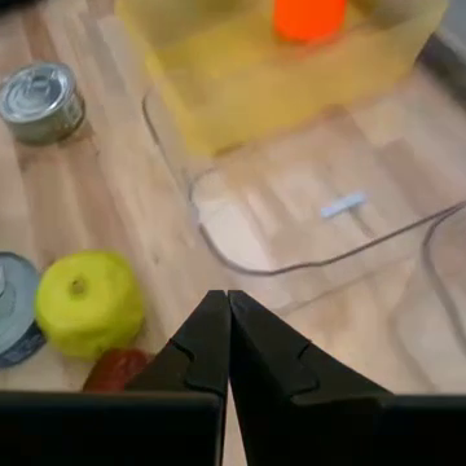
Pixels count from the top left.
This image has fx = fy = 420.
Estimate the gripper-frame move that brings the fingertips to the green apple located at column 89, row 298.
left: 7.3 cm / down: 7.7 cm / forward: 14.3 cm

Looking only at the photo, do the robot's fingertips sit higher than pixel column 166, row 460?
yes

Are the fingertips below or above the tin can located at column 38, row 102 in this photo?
below

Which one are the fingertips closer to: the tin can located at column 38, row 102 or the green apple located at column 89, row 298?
green apple

